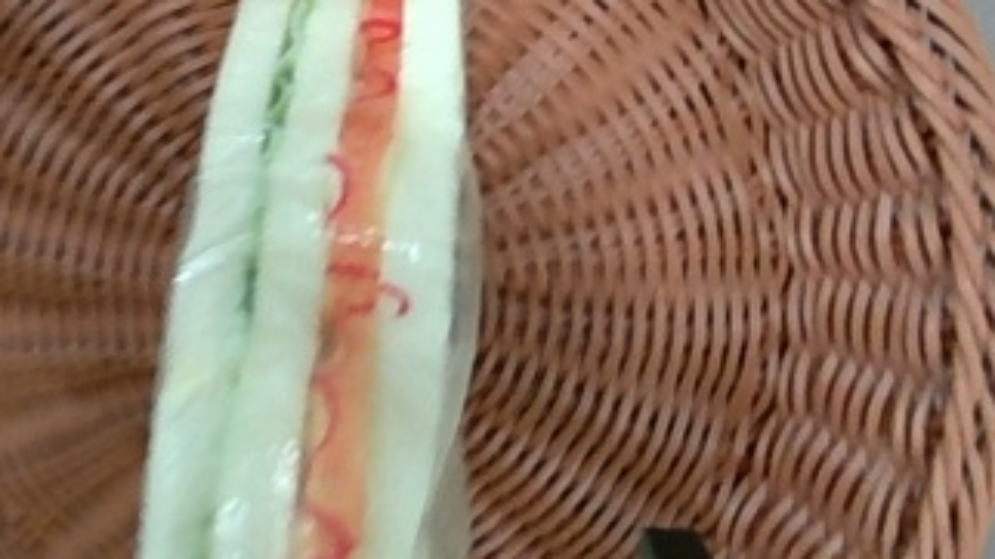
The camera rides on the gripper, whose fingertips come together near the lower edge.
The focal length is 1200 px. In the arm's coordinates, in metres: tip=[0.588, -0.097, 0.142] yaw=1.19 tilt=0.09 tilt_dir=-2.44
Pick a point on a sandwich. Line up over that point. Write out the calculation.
Sandwich: at (313, 362)
Going straight down, the gripper lands at: (319, 467)
Error right in the image ≈ -0.002 m
Error up in the image ≈ 0.014 m
Image right, in the arm's axes = (cos(yaw), sin(yaw)) = (cos(1.19), sin(1.19)) = (0.372, 0.928)
Image up, in the arm's axes = (-sin(yaw), cos(yaw)) = (-0.928, 0.372)
Move = error right * image right + error up * image up = -0.002 * (0.372, 0.928) + 0.014 * (-0.928, 0.372) = (-0.014, 0.003) m
Goal = tip + move = (0.588, -0.097) + (-0.014, 0.003) = (0.574, -0.094) m
Distance to move = sqrt((-0.014)^2 + 0.003^2) = 0.014 m
Lined up already (within 0.02 m)? 0.014 < 0.02, so yes
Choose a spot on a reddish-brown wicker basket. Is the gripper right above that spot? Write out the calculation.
Reddish-brown wicker basket: at (777, 180)
Going straight down, the gripper lands at: (319, 467)
Error right in the image ≈ 0.094 m
Error up in the image ≈ 0.032 m
Image right, in the arm's axes = (cos(yaw), sin(yaw)) = (cos(1.19), sin(1.19)) = (0.372, 0.928)
Image up, in the arm's axes = (-sin(yaw), cos(yaw)) = (-0.928, 0.372)
Move = error right * image right + error up * image up = 0.094 * (0.372, 0.928) + 0.032 * (-0.928, 0.372) = (0.005, 0.099) m
Goal = tip + move = (0.588, -0.097) + (0.005, 0.099) = (0.593, 0.002) m
Distance to move = sqrt(0.005^2 + 0.099^2) = 0.099 m
Lined up (within 0.02 m)? 0.099 >= 0.02, so no
